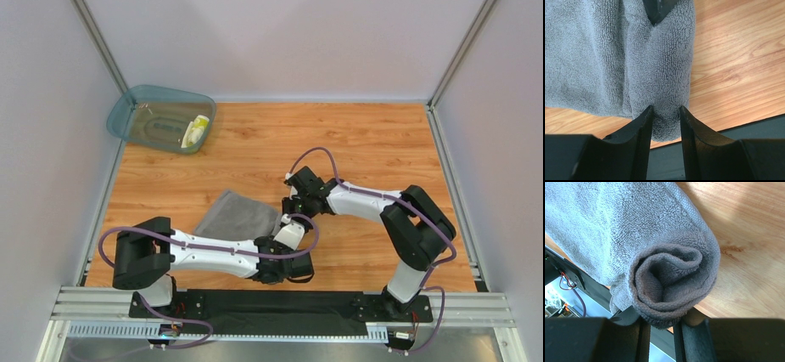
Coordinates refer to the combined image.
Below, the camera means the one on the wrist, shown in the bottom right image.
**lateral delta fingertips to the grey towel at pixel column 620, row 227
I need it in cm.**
Left by 3.4cm.

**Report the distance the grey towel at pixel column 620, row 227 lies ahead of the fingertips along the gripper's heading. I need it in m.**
0.023m.

